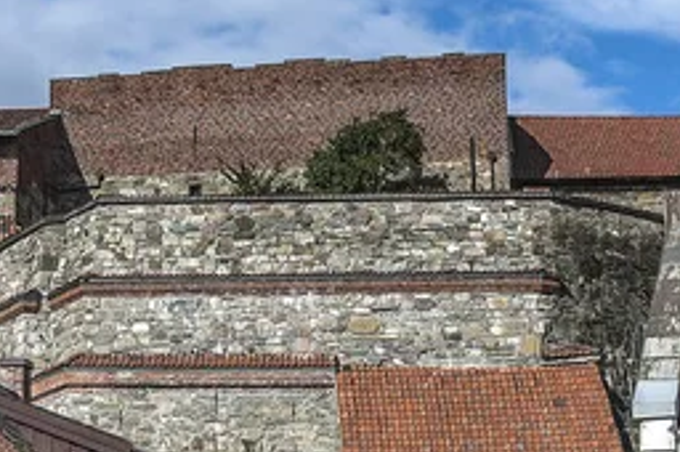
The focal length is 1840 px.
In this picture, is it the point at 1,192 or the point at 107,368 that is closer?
the point at 107,368

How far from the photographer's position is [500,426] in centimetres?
2995

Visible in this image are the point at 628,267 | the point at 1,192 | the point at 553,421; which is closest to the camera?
the point at 553,421

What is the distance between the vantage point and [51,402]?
3426 cm

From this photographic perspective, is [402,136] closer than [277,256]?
No

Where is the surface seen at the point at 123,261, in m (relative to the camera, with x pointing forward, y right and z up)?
(35.09, -4.15, -0.69)

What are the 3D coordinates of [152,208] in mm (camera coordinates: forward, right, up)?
(35256, -3606, 333)

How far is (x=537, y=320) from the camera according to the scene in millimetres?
34333

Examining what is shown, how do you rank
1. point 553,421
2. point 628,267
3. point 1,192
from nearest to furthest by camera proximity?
point 553,421 → point 628,267 → point 1,192

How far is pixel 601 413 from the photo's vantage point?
30.7 metres

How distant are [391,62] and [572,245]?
15.6 meters

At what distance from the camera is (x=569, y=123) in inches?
2031

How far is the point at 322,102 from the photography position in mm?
50206

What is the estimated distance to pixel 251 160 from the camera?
4991cm

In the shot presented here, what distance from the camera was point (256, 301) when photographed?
113 feet

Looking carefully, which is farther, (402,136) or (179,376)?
(402,136)

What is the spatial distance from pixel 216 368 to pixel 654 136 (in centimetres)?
2064

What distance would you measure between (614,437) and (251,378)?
7011mm

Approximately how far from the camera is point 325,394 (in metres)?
33.3

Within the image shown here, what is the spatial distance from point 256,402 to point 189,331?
6.74ft

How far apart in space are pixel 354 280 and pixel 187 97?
1757 centimetres

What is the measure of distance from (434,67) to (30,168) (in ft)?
37.0

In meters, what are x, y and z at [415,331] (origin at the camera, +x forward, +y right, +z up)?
(34.32, 1.40, -1.95)
